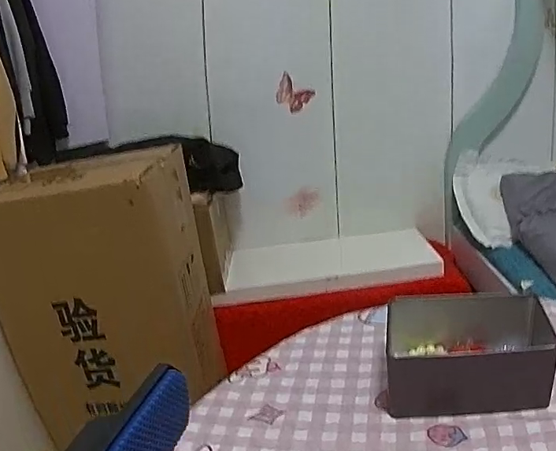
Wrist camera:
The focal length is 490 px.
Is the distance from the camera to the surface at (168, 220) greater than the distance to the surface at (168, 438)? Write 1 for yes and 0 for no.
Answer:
1
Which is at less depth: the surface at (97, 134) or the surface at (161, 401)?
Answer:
The surface at (161, 401) is the nearer one.
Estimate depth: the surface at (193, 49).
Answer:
Its depth is about 1444 mm.
